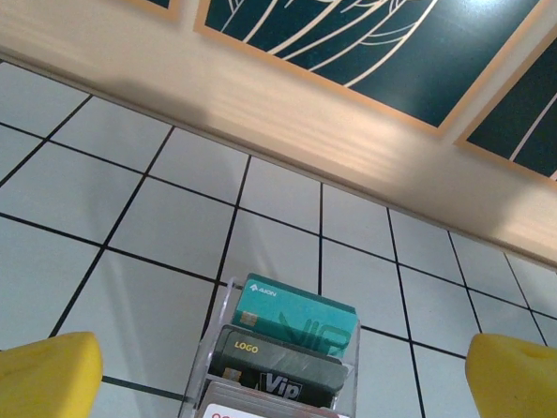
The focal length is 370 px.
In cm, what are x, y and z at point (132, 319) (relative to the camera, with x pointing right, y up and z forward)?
(-11.0, -8.3, 27.6)

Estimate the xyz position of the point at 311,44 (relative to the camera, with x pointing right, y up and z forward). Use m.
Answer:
(0.037, 0.184, 0.418)

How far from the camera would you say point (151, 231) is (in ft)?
1.105

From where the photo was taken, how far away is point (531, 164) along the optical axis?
491 mm

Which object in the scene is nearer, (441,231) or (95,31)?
(95,31)

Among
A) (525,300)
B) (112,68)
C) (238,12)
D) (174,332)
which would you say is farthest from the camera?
(525,300)

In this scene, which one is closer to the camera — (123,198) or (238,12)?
(123,198)

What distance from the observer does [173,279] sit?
312mm

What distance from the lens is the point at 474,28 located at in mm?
394

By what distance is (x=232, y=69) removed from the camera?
44.3 cm

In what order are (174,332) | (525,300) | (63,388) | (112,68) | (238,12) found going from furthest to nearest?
1. (525,300)
2. (112,68)
3. (238,12)
4. (174,332)
5. (63,388)

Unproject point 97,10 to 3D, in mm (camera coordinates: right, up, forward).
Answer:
(-201, 220, 412)

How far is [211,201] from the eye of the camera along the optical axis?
0.392m

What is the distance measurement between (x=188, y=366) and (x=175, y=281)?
73mm

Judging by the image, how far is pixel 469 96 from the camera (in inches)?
17.33

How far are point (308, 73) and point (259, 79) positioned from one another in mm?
60

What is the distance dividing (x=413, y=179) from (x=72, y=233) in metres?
0.425

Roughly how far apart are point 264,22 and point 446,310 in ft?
1.241

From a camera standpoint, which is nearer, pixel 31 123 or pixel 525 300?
pixel 31 123

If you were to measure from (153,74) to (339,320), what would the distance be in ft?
1.204

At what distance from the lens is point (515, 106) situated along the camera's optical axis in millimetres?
443

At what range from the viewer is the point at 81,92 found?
0.432 metres

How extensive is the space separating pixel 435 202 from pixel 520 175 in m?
0.114
